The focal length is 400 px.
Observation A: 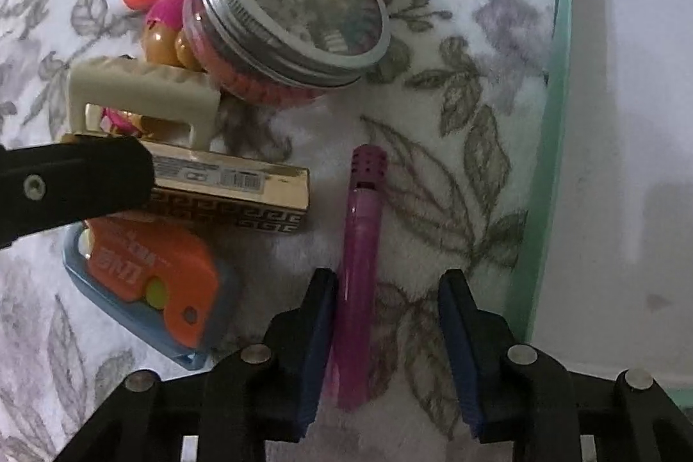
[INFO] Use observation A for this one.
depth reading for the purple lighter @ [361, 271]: 11.6 cm
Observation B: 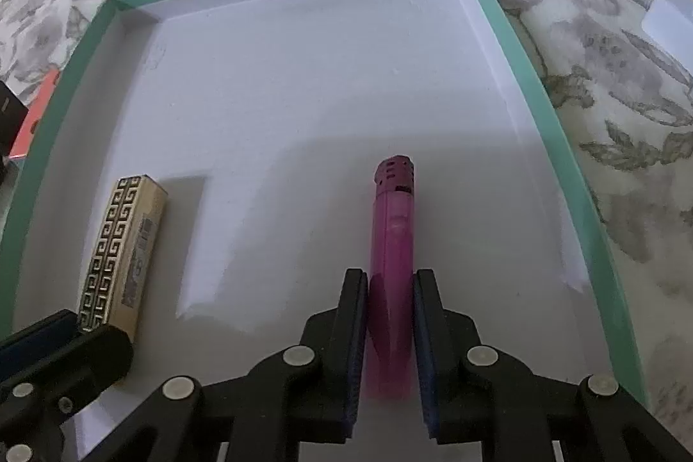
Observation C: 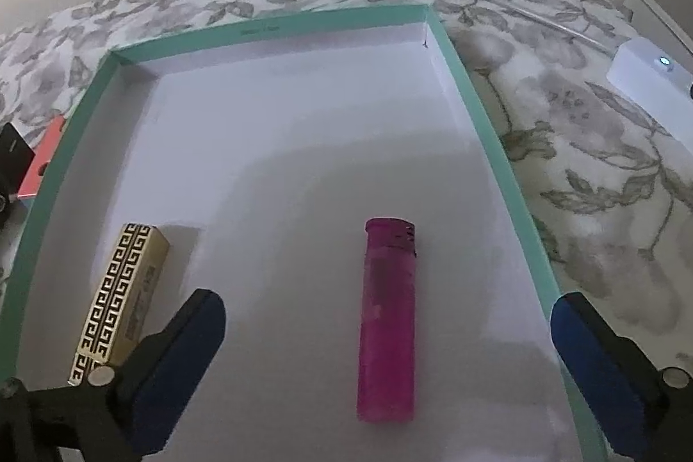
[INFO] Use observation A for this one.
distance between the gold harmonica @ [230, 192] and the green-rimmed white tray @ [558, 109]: 10.9 cm
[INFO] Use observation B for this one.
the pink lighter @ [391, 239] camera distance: 12.2 cm
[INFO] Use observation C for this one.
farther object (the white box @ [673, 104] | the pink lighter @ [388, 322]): the white box
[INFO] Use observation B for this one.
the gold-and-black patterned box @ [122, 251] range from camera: 12.1 cm
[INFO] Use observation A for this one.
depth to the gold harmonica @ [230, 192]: 11.1 cm
